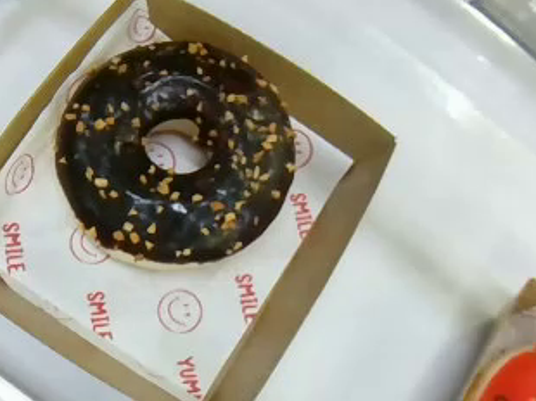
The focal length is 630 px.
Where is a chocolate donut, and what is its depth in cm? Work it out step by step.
Location: (149, 215)
Opposite edges: (57, 152), (294, 152)
Size in the image = 294 − 57 = 237 px
True size ≈ 9.0 cm
Distance from the camera = focal length × true size / size in the image = 630 × 9.0 / 237 = 23.9 cm
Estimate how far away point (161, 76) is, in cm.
23.0
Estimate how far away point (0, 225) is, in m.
0.242
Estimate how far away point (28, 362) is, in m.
0.233
